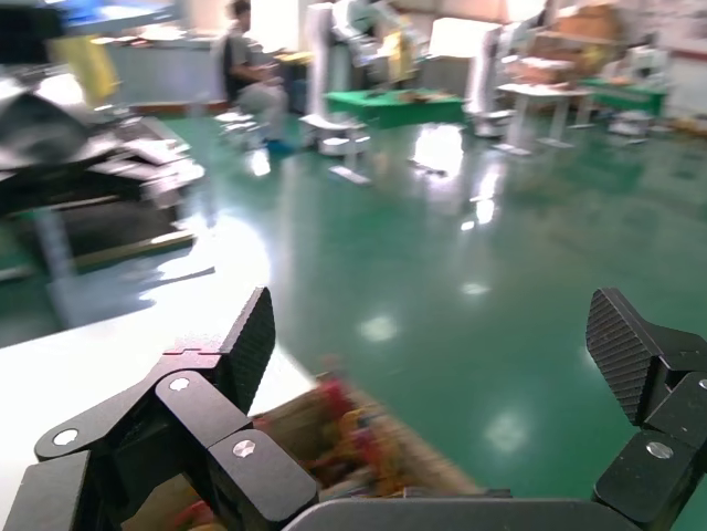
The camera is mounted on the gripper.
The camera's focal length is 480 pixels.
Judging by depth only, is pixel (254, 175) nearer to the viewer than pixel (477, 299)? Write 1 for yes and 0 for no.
0
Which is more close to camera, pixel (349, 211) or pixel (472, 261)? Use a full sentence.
Comparing how far pixel (349, 211) and pixel (472, 261) are from the camera, the nearer is pixel (472, 261).
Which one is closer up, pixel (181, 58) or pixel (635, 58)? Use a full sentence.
Pixel (181, 58) and pixel (635, 58) differ in depth, and the closer of them is pixel (181, 58).
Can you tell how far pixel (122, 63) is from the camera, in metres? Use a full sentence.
The camera is separated from pixel (122, 63) by 3.94 m.
